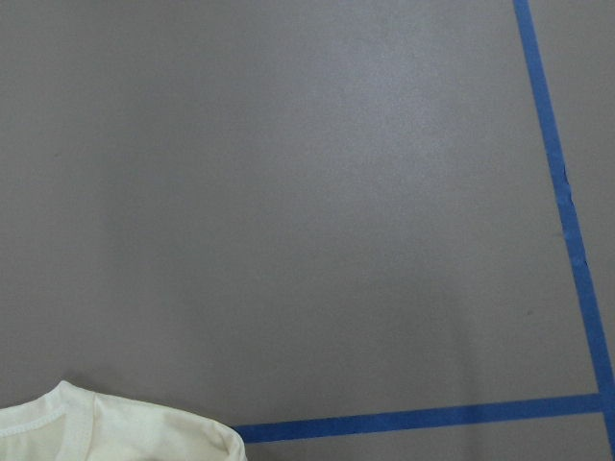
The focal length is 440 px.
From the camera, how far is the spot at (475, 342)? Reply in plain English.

Measured from the camera, the spot at (475, 342) is 0.256 m away.

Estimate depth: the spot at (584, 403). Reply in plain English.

The distance from the camera to the spot at (584, 403) is 0.244 m.

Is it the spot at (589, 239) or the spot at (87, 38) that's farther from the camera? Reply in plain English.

Of the spot at (589, 239) and the spot at (87, 38), the one sitting further away is the spot at (87, 38).

